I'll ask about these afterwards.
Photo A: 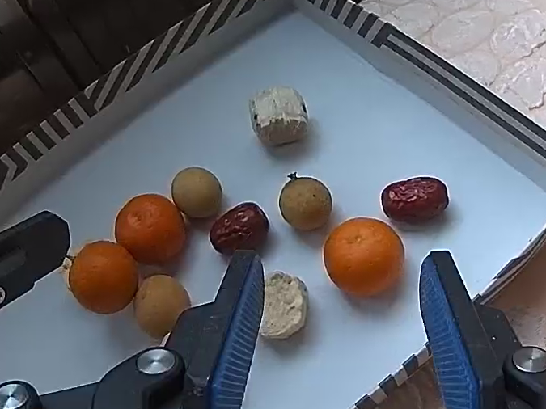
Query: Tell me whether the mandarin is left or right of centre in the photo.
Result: Left.
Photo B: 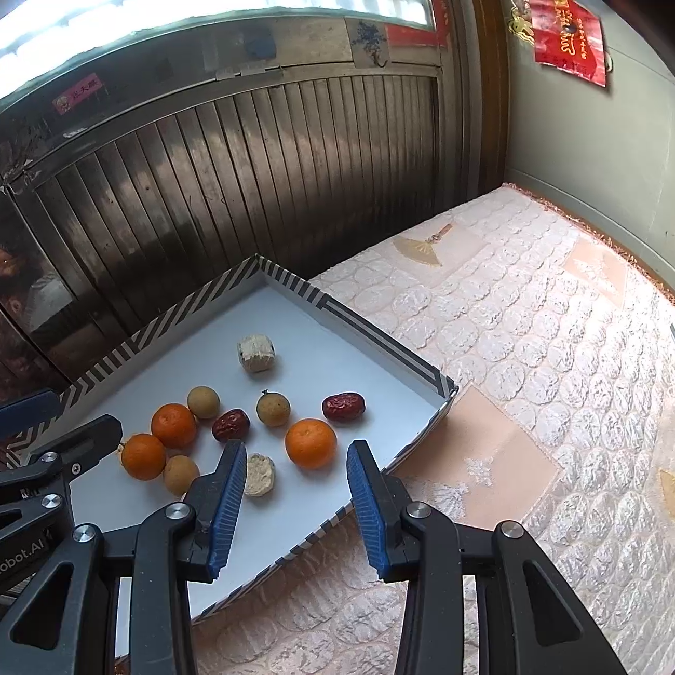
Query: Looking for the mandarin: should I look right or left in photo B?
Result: Left.
